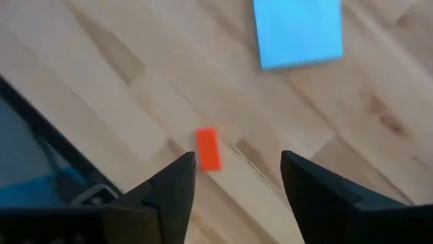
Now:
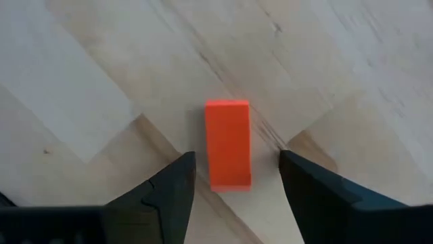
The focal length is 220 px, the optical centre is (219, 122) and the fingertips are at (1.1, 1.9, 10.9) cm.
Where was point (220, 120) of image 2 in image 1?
[202, 139]
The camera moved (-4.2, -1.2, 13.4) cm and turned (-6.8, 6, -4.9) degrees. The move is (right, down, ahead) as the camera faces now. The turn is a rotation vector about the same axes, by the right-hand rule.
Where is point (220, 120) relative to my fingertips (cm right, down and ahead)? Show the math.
Same point in image 1: (202, 139)
Lens distortion: small
Corrected for the turn = (202, 139) rotated by (6.8, -6, 4.9) degrees = (178, 110)
Disparity in x = 178 - 220 = -42 px
Pixels from centre = 178 - 219 = -41 px
Depth = (focal length * move right - pixels from centre * move ahead) / disparity = (220 * (-4.2) - (-41) * 13.4) / (-42) = (-924 - (-549.4)) / (-42) = -374.6 / (-42) = 8.9 cm
Right of the camera = (x - centre x) * depth / focal length = (220 - 219) * 8.9 / 220 = 0.0 cm
Down from the camera = (y - centre y) * depth / focal length = (120 - 122) * 8.9 / 220 = -0.1 cm
Offset = (right, down, depth) - fingertips = (0.0, -0.1, 8.9) - (1.1, 1.9, 10.9) = (-1.1, -2.0, -2.0) cm
Between the fingers? no
